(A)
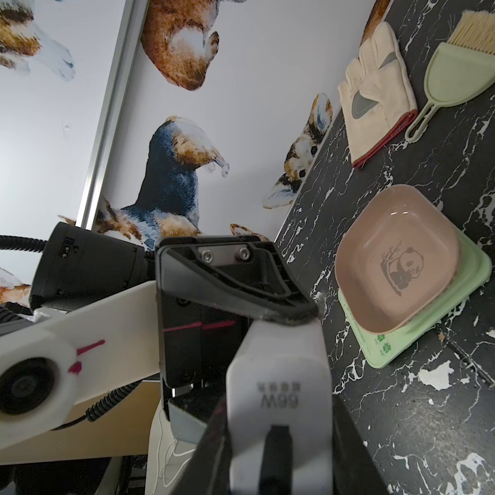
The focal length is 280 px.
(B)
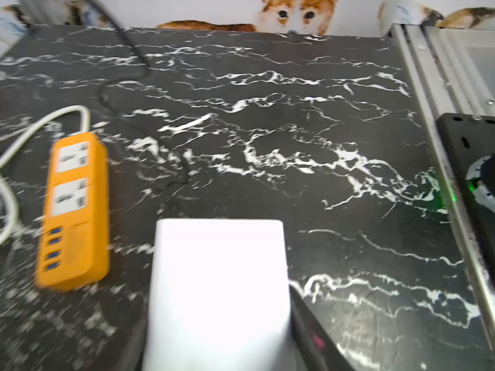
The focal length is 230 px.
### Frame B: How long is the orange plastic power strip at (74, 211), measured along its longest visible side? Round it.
close to 7 in

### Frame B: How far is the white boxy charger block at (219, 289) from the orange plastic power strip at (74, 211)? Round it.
It comes to 8 in.

